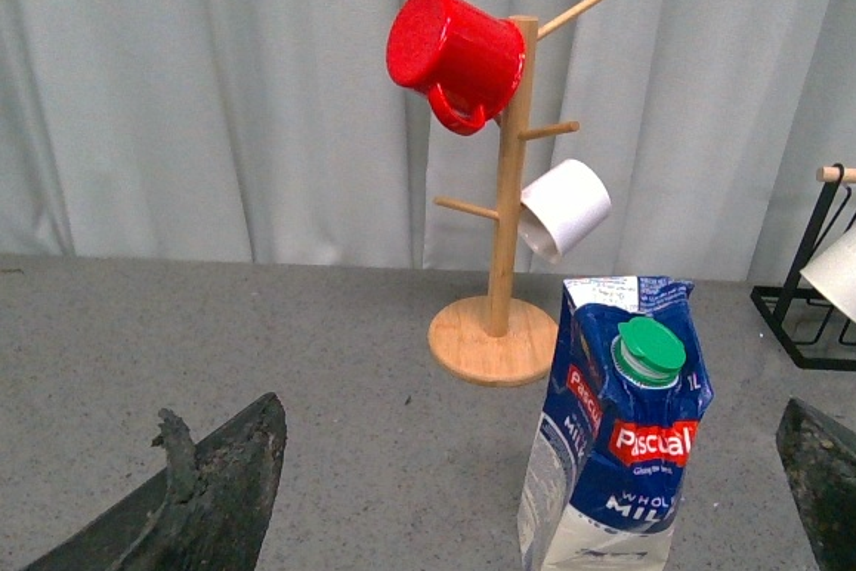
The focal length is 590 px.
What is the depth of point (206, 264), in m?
0.68
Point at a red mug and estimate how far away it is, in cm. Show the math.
Pixel: (453, 53)
Edge pixels: (390, 33), (515, 91)
Size in the image = √((515 - 390)² + (91 - 33)²) = 138 px
Real size ≈ 9.4 cm
Distance from the camera = focal length · real size / size in the image = 590 · 9.4 / 138 = 40.2 cm
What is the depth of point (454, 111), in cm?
38.5
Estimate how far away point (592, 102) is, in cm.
57.7
